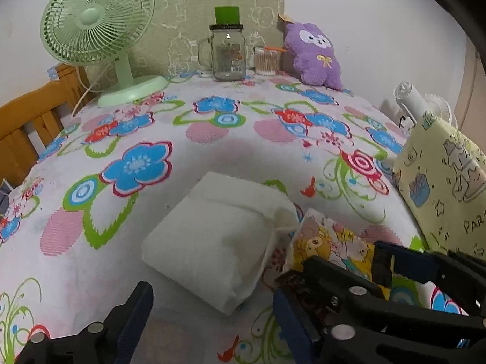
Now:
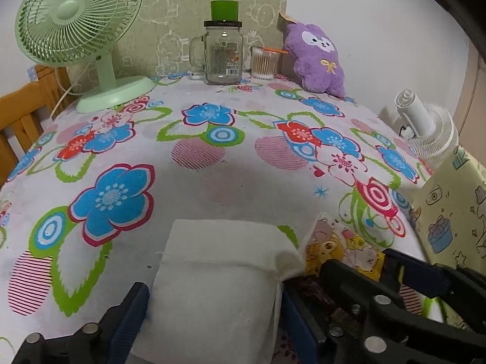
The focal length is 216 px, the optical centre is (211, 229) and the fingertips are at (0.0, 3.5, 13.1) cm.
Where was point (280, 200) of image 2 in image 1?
[272, 163]
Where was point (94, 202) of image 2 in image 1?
[122, 169]
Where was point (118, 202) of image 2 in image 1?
[142, 167]
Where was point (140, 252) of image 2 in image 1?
[161, 199]
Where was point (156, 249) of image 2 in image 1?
[174, 196]
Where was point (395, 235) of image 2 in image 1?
[377, 192]
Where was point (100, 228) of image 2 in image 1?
[128, 185]
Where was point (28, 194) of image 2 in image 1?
[60, 169]
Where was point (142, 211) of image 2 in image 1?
[163, 172]
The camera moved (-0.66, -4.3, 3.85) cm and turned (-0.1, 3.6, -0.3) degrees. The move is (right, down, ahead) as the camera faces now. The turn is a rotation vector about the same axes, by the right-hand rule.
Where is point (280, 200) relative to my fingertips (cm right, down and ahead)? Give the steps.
In image 1: (272, 163)
Lens distortion: too large to triangulate
Depth ~ 16.6 cm
Right of the camera ~ 5.5 cm
Down from the camera ~ -2.4 cm
From the fingertips = (right, down, depth) - fingertips = (5.5, -2.4, 16.6) - (0.0, 3.5, 13.1) = (5.5, -5.9, 3.5) cm
Would the fingertips close on that exact spot? no
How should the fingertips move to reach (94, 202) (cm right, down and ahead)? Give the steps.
In image 1: (122, 169)
Lens distortion: too large to triangulate
Depth ~ 16.9 cm
Right of the camera ~ -10.4 cm
Down from the camera ~ -2.4 cm
From the fingertips = (right, down, depth) - fingertips = (-10.4, -2.4, 16.9) - (0.0, 3.5, 13.1) = (-10.4, -5.9, 3.8) cm
Would the fingertips close on that exact spot? no
